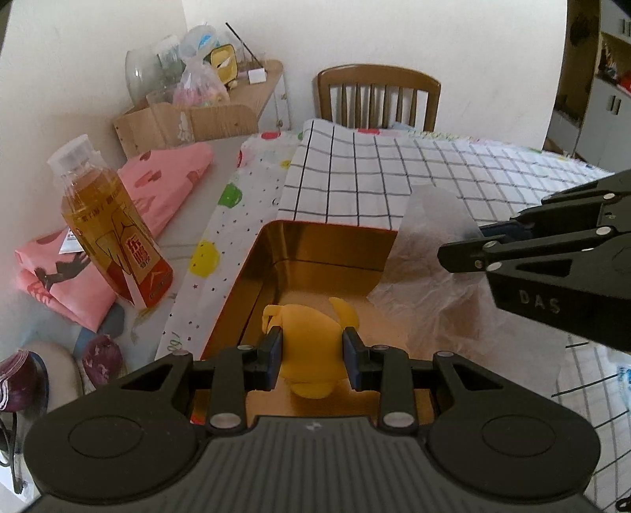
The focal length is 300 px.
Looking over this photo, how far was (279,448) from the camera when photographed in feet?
0.168

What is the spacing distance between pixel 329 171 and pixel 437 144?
23.5 centimetres

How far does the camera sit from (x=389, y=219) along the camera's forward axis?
35.8 centimetres

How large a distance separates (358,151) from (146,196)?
14.09 inches

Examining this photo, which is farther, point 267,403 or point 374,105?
point 374,105

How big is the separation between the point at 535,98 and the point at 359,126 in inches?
35.87

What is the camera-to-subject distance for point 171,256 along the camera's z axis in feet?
1.120

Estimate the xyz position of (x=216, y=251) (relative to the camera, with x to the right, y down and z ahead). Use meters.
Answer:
(-0.114, -0.013, 0.338)

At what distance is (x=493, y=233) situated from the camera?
0.149m

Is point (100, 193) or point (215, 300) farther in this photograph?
point (215, 300)

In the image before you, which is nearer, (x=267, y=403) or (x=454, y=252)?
(x=454, y=252)

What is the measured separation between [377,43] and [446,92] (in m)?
0.362

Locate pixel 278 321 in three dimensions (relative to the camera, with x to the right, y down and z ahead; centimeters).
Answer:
(-1.9, 3.2, 15.9)

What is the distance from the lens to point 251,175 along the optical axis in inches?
17.69

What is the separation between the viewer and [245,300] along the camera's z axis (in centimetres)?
24.5

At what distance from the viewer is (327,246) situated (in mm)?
279

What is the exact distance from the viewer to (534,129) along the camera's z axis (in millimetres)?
1057

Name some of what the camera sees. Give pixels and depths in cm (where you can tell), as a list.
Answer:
- checked cloth (394, 173): 42.6 cm
- cluttered shelf (205, 102): 57.0 cm
- bag (437, 284)
- amber drink bottle (106, 225): 21.1 cm
- wooden chair (378, 98): 101.6 cm
- soft yellow duck toy (309, 347): 15.0 cm
